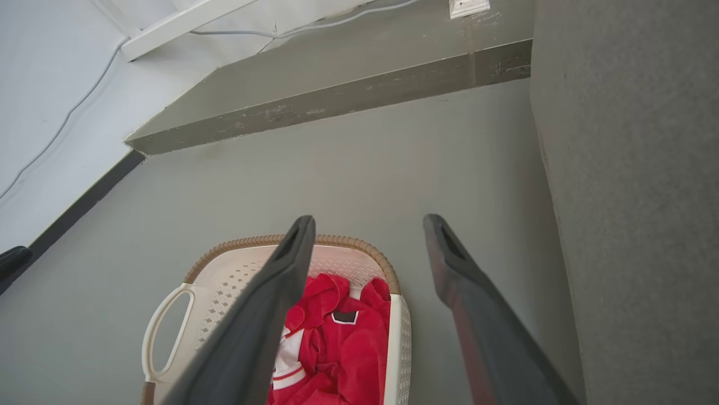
The surface at (x=365, y=103) has a depth from the camera of 57.2 cm.
The basket located at (x=236, y=275) appears at a camera distance of 34.8 cm.
The estimated distance from the basket located at (x=236, y=275) to the surface at (x=526, y=295) is 35.3 cm.
Relative to the camera, the surface at (x=64, y=315) sits at a depth of 64.2 cm.
The depth at the surface at (x=526, y=295) is 31.6 cm.
Between the surface at (x=64, y=315) and the surface at (x=365, y=103), the distance is 89.7 cm.
Seen from the camera, the surface at (x=166, y=38) lies at a depth of 64.0 cm.
